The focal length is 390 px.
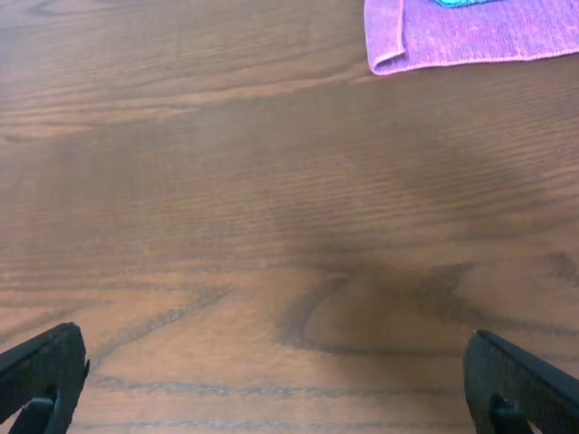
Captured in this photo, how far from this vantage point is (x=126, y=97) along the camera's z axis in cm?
38.5

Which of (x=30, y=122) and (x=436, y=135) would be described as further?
(x=30, y=122)

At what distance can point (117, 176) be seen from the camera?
334mm

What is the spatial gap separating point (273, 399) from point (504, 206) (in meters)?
0.197

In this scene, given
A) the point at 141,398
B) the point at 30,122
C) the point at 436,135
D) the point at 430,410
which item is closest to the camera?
the point at 430,410

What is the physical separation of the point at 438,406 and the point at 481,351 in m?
0.152

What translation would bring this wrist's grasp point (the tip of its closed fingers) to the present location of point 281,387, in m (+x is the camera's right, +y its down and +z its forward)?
(0.000, 0.067, 0.138)

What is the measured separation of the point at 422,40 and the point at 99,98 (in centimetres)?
31.8

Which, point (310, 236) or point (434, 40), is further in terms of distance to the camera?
point (434, 40)

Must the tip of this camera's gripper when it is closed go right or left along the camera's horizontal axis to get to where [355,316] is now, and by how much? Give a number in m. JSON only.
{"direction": "right", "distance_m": 0.046}

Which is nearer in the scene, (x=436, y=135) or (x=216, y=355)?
(x=216, y=355)

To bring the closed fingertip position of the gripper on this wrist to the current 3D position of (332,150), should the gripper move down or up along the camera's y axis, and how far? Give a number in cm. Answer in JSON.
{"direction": "up", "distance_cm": 8.8}

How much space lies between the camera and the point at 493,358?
85mm

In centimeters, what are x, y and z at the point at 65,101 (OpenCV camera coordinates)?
(-23.4, -12.1, 39.6)

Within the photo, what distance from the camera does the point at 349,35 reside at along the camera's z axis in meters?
0.380

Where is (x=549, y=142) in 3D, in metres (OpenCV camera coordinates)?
(0.188, -0.054, 0.290)

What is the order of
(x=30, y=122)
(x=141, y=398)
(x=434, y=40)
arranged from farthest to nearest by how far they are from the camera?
1. (x=30, y=122)
2. (x=434, y=40)
3. (x=141, y=398)

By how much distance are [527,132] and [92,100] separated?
0.395m

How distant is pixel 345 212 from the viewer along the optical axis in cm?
28.5

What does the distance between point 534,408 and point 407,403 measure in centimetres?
16.4

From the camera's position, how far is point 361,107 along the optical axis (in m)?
0.332

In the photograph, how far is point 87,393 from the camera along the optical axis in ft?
0.807

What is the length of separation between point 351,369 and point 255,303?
0.241ft

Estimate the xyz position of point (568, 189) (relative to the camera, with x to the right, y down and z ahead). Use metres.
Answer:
(0.188, -0.018, 0.270)

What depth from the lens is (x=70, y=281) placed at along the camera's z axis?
0.946 ft

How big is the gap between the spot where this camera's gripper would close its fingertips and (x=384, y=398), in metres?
0.157

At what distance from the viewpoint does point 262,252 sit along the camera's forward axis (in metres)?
0.279
